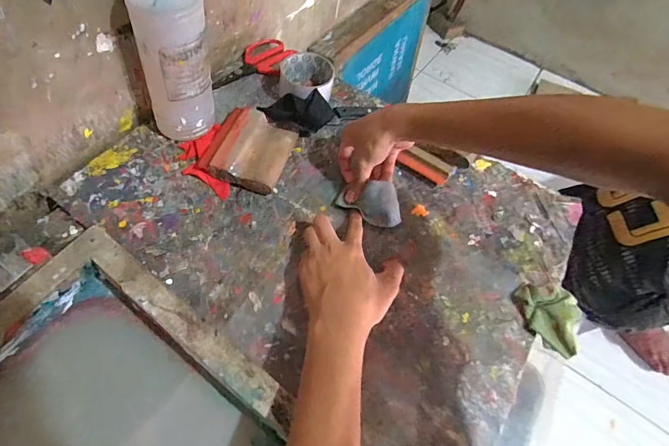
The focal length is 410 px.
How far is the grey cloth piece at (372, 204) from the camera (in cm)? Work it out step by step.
Edges: (334, 204), (399, 204)
Physical size ≈ 8.4 cm
Size in pixels = 399 - 334 = 65 px
Depth = focal length · physical size / size in pixels = 410 · 8.4 / 65 = 53.0 cm
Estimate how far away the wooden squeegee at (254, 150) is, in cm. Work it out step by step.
Edges: (260, 111), (219, 179)
Physical size ≈ 10.9 cm
Size in pixels = √((260 - 219)² + (179 - 111)²) = 79 px
Depth = focal length · physical size / size in pixels = 410 · 10.9 / 79 = 56.6 cm
